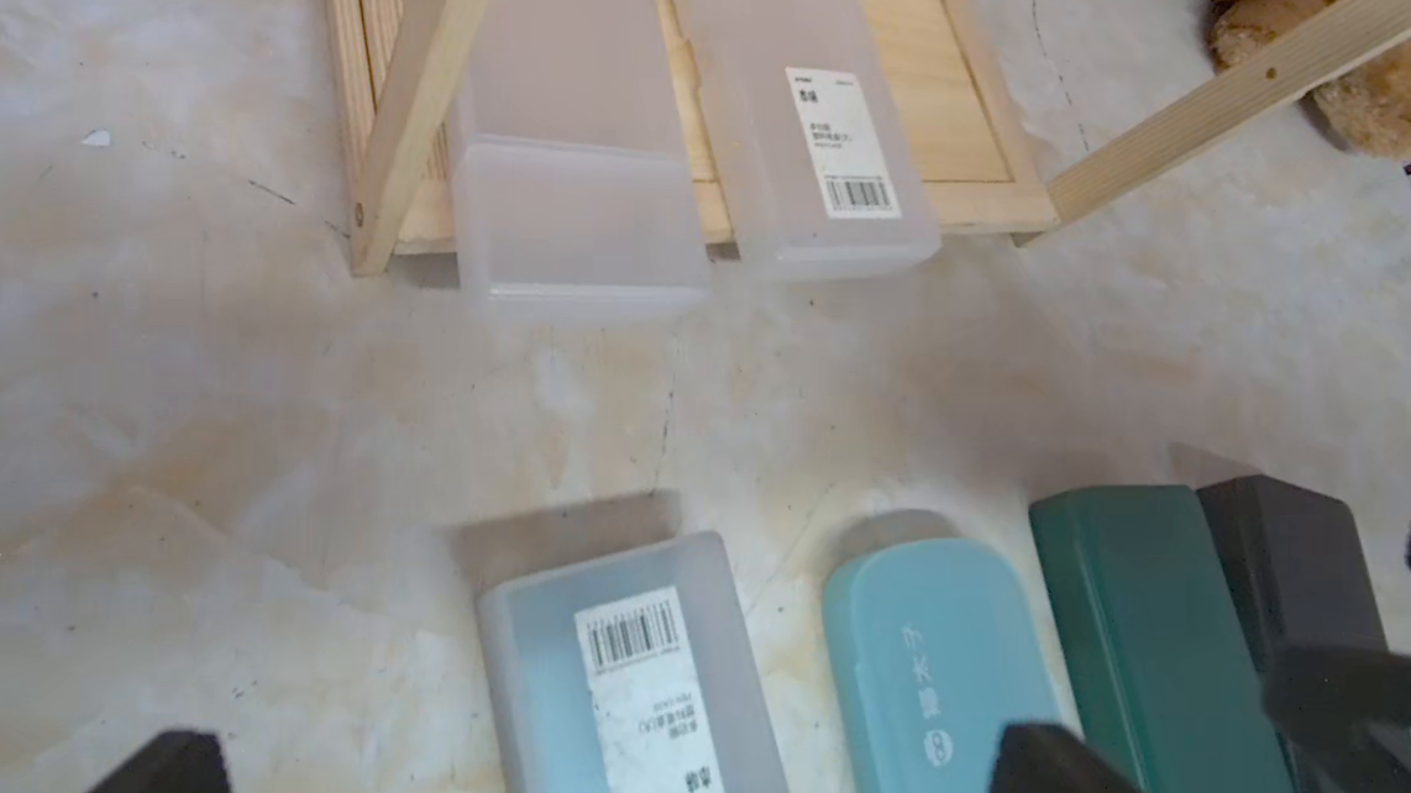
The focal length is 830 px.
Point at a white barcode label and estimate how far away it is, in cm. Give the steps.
Pixel: (662, 773)
Edge pixels: (598, 734), (704, 710)
Apparent size = √((704 - 598)² + (734 - 710)²) = 109 px
True size ≈ 3.0 cm
Distance from the camera = focal length · true size / apparent size = 830 · 3.0 / 109 = 22.8 cm
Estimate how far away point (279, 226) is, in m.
0.250
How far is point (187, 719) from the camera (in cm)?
19.8
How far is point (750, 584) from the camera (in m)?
0.274
